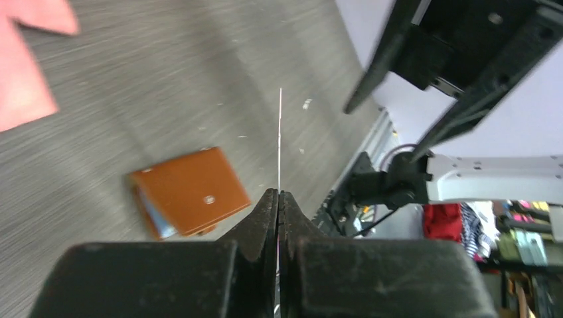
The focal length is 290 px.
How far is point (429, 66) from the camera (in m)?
0.249
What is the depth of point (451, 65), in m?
0.238
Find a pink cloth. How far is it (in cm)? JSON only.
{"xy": [28, 104], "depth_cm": 21.8}
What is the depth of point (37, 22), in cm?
22.5
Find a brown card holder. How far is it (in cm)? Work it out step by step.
Location: (190, 185)
Edge pixels: (140, 211), (237, 180)
Apparent size = sqrt((237 - 140)^2 + (211 - 180)^2) = 102 px
Real size ≈ 10.3 cm
Distance from the camera = focal length * real size / apparent size = 290 * 10.3 / 102 = 29.3 cm
